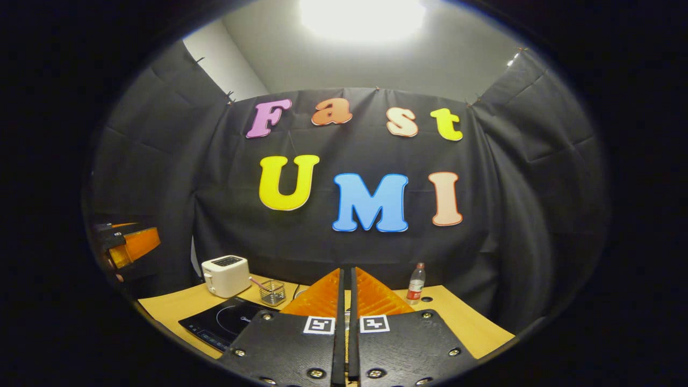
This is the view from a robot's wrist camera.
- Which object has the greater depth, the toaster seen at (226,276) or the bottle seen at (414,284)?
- The bottle is further away.
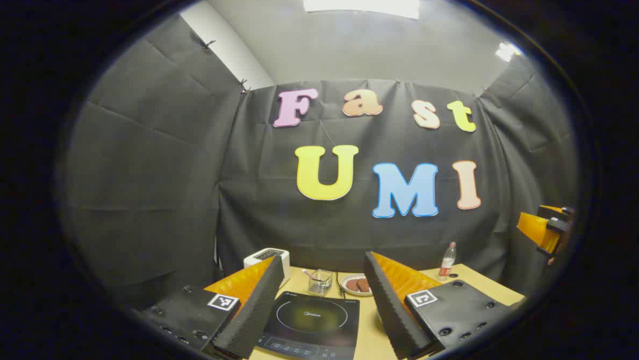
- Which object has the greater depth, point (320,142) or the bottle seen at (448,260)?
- Point (320,142) is further away.
